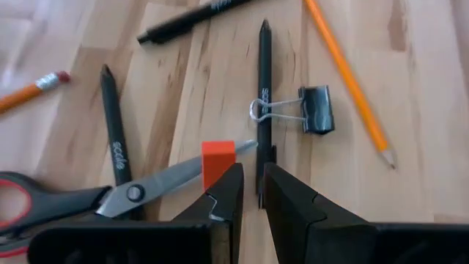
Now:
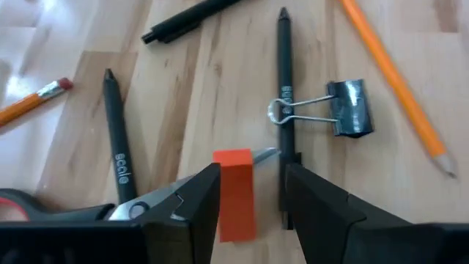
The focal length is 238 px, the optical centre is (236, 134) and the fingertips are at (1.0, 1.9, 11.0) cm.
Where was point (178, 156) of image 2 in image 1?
[169, 145]
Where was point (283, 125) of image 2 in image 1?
[261, 121]
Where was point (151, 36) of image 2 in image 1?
[146, 37]
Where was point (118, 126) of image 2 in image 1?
[115, 117]
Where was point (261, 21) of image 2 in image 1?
[246, 30]
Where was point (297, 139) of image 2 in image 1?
[273, 134]
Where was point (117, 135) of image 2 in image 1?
[114, 125]
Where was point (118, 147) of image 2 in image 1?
[114, 136]
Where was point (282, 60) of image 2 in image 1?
[262, 66]
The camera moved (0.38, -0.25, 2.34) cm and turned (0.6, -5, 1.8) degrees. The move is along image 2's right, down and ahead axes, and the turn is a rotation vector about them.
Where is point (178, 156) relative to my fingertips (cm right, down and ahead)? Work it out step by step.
Same point in image 1: (169, 145)
Lens distortion: small
Without the rotation = (169, 145) rotated by (-0.6, 5, -1.8) degrees = (191, 149)
Disparity in x = 191 - 178 = 13 px
Pixels from centre = 191 - 236 = -45 px
Depth = (focal length × move right - pixels from centre × move ahead) / disparity = (238 × 0.38 - (-45) × 2.34) / 13 = (90.44 - (-105.3)) / 13 = 195.74 / 13 = 15.1 cm
Right of the camera = (x - centre x) × depth / focal length = (178 - 236) × 15.1 / 238 = -3.7 cm
Down from the camera = (y - centre y) × depth / focal length = (156 - 134) × 15.1 / 238 = 1.4 cm
From the fingertips = (right, down, depth) - fingertips = (-3.7, 1.4, 15.1) - (1.0, 1.9, 11.0) = (-4.7, -0.5, 4.1) cm
Would the fingertips close on that exact spot? no
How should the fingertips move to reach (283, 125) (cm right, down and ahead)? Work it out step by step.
Same point in image 1: (261, 121)
Lens distortion: small
Without the rotation = (261, 121) rotated by (-0.6, 5, -1.8) degrees = (282, 122)
Disparity in y = 122 - 125 = -3 px, too small to triangulate
Depth by eye ≈ 14.1 cm
Right of the camera = (x - centre x) × depth / focal length = (283 - 236) × 14.1 / 238 = 2.8 cm
Down from the camera = (y - centre y) × depth / focal length = (125 - 134) × 14.1 / 238 = -0.5 cm
From the fingertips = (right, down, depth) - fingertips = (2.8, -0.5, 14.1) - (1.0, 1.9, 11.0) = (1.8, -2.4, 3.1) cm
Would the fingertips close on that exact spot? no
